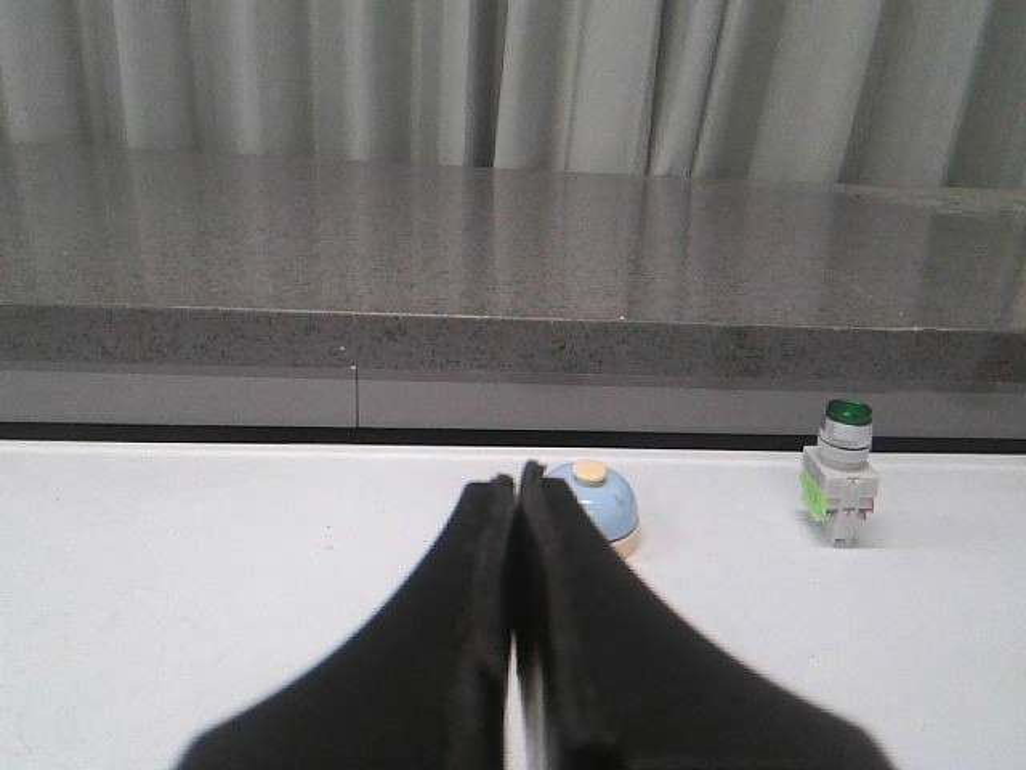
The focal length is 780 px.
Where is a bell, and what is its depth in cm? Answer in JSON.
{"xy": [601, 506], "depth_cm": 42.7}
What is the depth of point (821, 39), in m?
1.127
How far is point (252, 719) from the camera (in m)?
0.062
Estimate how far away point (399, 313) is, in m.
0.503
